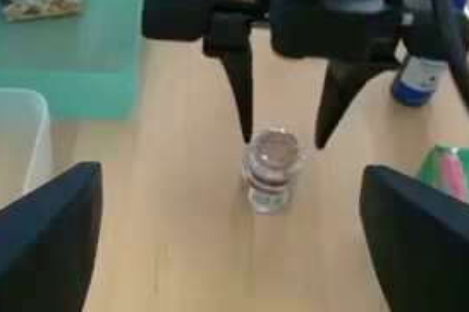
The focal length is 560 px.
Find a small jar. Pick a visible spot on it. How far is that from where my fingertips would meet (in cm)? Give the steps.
Where the fingertips would meet: at (230, 188), depth ≈ 11.0 cm
Small jar: at (270, 160), depth ≈ 36.6 cm
Forward = object depth − fingertip depth = 36.6 − 11.0 = 25.6 cm
Right of the fingertips ≈ 5.0 cm
Down from the fingertips ≈ 2.6 cm
Distance = √(forward² + right² + down²) = √(25.6² + 5.0² + 2.6²) = 26.2 cm
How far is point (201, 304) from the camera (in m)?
0.37
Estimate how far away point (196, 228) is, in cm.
39.9
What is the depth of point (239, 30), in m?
0.32
